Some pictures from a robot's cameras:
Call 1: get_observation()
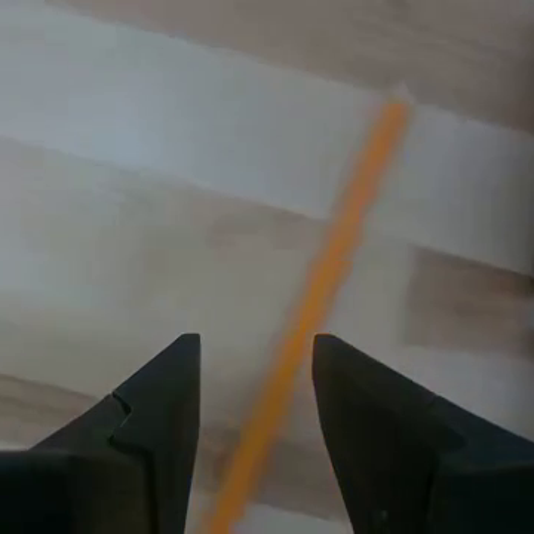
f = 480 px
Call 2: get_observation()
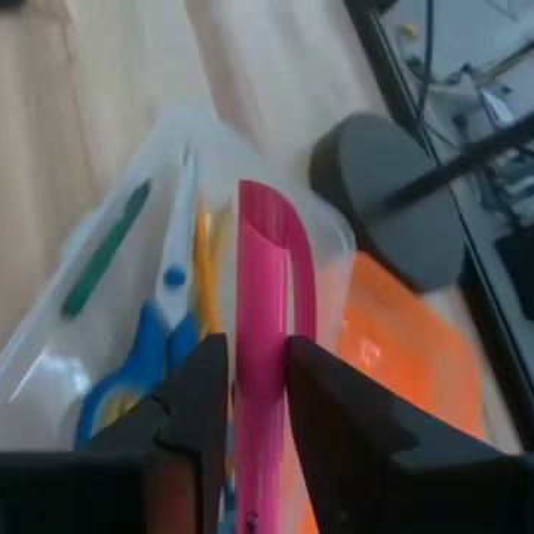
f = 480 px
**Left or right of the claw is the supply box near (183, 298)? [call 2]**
left

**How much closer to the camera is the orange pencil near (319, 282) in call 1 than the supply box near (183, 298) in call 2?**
7.4 centimetres

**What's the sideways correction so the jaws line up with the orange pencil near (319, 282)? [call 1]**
2.2 centimetres right

